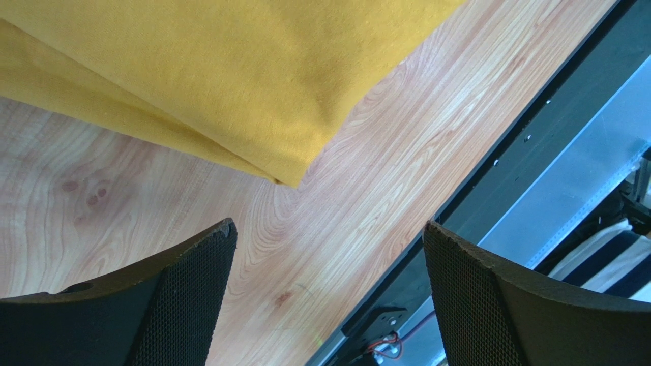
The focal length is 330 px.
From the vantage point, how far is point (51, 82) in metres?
0.108

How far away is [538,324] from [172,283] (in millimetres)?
88

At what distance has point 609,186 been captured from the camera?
0.659m

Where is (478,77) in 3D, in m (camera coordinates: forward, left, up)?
(0.231, -0.104, 0.076)

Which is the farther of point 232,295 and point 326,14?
point 232,295

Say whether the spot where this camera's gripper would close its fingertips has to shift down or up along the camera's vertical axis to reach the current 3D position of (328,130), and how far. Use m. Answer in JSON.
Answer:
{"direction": "up", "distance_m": 0.050}

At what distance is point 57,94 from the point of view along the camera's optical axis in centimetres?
11.0

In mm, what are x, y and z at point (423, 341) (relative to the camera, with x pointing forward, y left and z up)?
(573, -164, -271)

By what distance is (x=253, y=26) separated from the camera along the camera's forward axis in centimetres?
13.0

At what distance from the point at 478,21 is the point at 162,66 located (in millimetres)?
179

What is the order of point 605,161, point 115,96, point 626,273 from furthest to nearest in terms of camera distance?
point 626,273
point 605,161
point 115,96

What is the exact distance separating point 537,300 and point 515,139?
0.296 metres

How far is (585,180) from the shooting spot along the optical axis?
0.530m

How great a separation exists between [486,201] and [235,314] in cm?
28.4

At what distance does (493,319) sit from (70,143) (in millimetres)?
154

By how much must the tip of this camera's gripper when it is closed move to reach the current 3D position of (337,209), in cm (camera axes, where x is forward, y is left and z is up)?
(8.7, -0.6, 0.3)

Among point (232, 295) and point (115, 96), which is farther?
point (232, 295)

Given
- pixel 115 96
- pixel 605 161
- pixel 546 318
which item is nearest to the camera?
pixel 546 318

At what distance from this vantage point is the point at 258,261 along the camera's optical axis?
0.224 meters

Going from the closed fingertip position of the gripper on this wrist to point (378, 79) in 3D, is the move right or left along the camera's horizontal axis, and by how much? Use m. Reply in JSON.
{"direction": "right", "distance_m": 0.027}

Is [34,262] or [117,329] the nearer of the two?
[117,329]

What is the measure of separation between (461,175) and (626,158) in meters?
0.507

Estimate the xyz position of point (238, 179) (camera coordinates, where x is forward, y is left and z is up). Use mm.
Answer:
(174, 48, 4)

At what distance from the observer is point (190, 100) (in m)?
0.133

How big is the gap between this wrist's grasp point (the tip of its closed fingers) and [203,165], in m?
0.067

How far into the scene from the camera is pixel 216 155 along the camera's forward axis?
0.155m

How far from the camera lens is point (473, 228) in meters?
0.392
